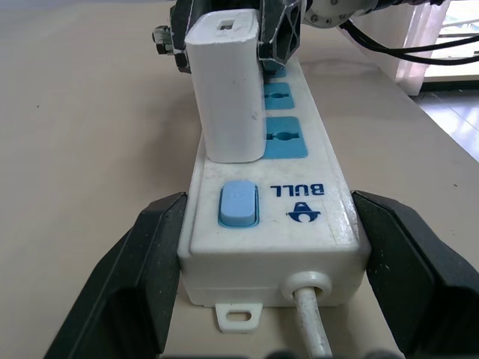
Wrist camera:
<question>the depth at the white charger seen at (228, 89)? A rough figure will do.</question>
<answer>approximately 9 centimeters</answer>
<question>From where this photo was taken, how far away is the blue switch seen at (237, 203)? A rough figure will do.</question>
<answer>approximately 9 centimeters</answer>
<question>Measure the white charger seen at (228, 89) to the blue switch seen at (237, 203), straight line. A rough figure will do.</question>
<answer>approximately 4 centimeters</answer>
